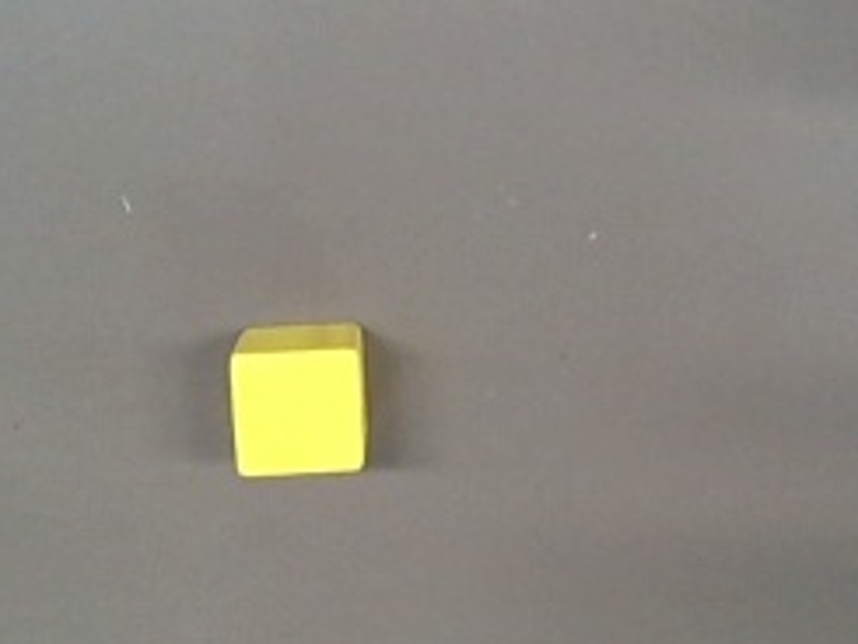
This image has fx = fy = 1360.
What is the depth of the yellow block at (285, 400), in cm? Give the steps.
Actual span ≈ 4.9 cm
Opposite edges: (232, 403), (361, 397)
Span in the image = √((361 − 232)² + (403 − 397)²) = 129 px
Depth = focal length × actual span ÷ span in the image = 1360 × 4.9 ÷ 129 = 51.7 cm
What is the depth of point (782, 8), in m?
0.55
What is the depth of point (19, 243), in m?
0.56
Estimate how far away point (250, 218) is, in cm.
55.7
